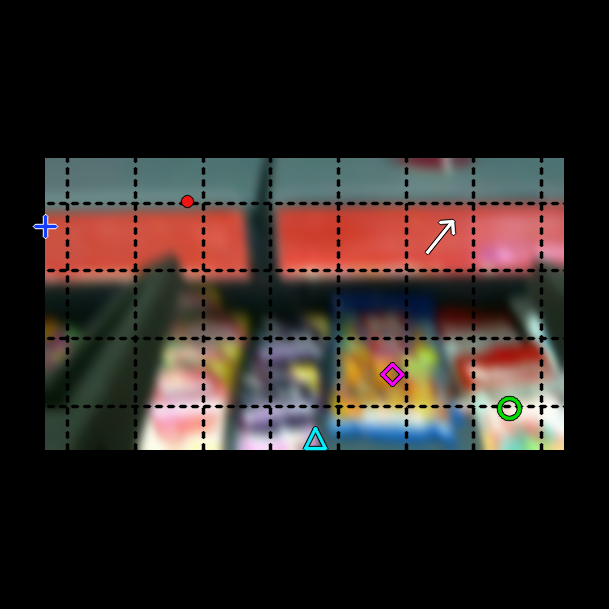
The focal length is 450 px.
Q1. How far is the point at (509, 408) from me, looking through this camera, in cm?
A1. 58.7 centimeters

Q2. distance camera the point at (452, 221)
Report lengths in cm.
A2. 24.7 centimeters

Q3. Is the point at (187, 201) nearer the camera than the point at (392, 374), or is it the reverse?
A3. the point at (187, 201)

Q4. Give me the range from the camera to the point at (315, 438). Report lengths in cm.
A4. 59.5 centimeters

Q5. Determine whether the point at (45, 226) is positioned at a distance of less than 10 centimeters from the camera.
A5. no

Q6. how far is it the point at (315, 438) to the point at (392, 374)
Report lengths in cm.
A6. 13.9 centimeters

